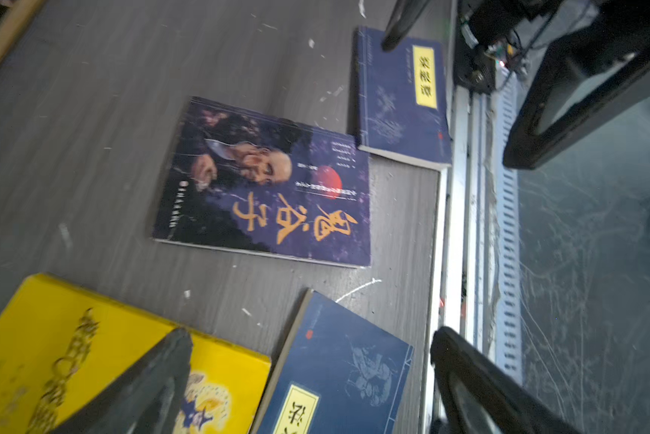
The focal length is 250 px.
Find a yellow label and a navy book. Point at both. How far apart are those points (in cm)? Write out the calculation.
Yellow label: pixel (425, 83), depth ~ 35.4 cm
Navy book: pixel (335, 389), depth ~ 23.9 cm
Offset in the image plane ~ 34.8 cm
Depth offset = 35.4 - 23.9 = 11.5 cm
Distance = sqrt(offset in the image plane**2 + depth offset**2) = sqrt(34.8**2 + 11.5**2) = 36.7 cm
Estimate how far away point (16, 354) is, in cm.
19.0
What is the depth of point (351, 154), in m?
0.30
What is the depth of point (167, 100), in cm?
27.7
